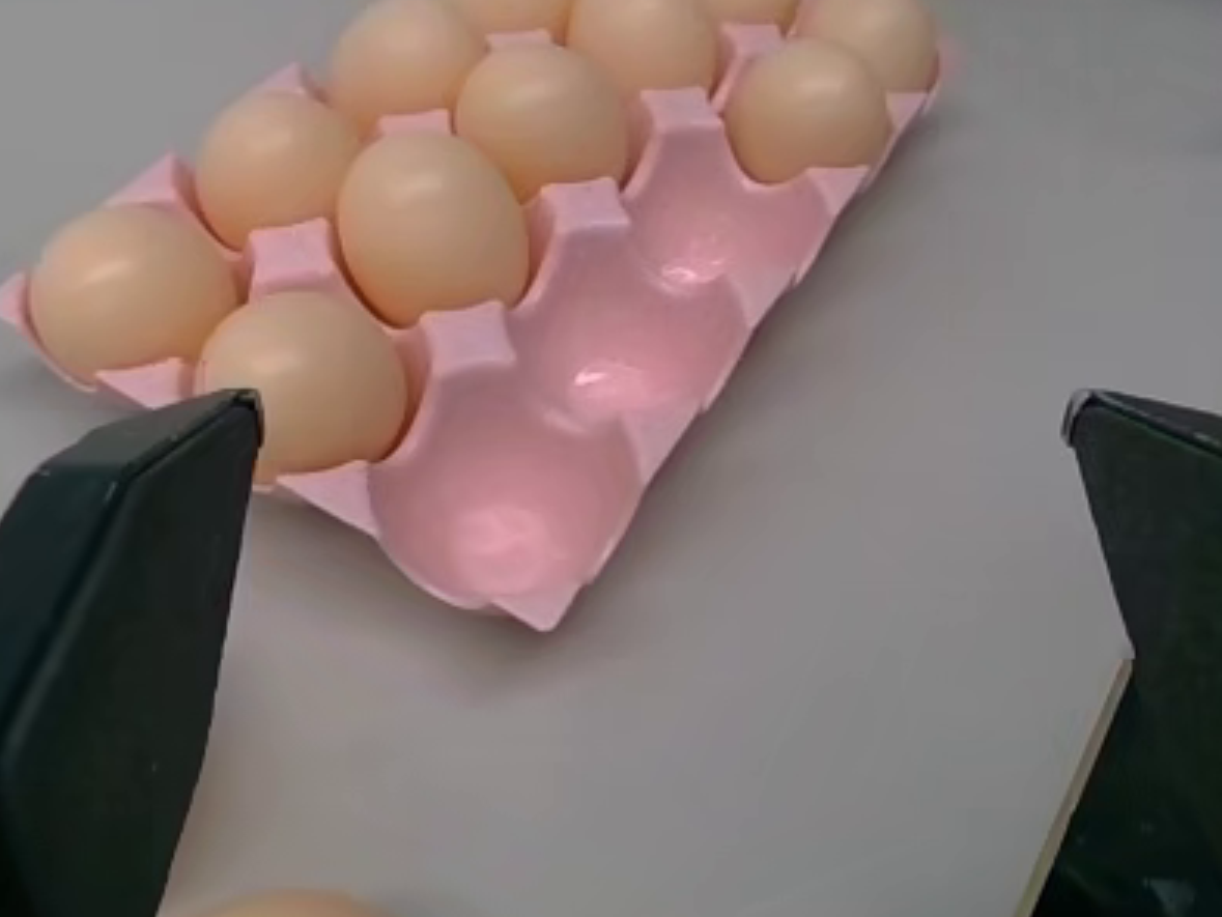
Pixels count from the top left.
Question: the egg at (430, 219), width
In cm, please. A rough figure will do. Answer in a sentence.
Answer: The physical width of the egg at (430, 219) comes out to 4 centimeters.

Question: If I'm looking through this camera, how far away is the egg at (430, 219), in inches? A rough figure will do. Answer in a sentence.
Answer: The estimated depth of the egg at (430, 219) from the camera is 10 inches.

